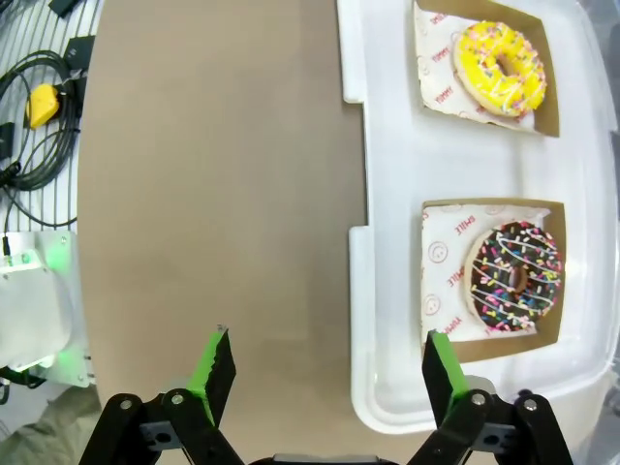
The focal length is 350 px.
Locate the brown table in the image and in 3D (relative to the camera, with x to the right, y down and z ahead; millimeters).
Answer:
(213, 194), at (-82, -40, 289)

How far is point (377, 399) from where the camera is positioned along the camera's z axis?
0.281 metres

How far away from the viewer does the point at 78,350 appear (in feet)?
1.434

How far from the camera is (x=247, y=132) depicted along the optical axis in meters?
0.287

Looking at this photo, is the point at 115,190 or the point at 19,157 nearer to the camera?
the point at 115,190

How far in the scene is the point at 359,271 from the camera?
265 mm

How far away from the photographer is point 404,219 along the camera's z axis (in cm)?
28.2

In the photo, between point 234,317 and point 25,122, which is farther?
point 25,122

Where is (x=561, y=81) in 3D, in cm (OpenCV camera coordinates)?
(26.7, -16.9, 27.8)

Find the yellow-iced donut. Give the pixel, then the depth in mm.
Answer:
(501, 67), 262 mm

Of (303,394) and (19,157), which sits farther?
(19,157)

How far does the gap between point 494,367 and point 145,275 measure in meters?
0.337

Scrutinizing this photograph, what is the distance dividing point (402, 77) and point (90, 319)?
368 mm

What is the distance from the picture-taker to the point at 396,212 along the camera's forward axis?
281 millimetres

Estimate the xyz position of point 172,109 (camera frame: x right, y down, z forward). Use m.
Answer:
(-0.124, -0.118, 0.285)

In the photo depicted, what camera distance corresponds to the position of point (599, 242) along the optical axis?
28.9cm

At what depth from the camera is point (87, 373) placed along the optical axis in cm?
43.8

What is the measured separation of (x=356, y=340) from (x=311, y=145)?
16.3 centimetres

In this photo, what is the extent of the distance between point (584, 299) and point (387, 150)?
0.268 meters
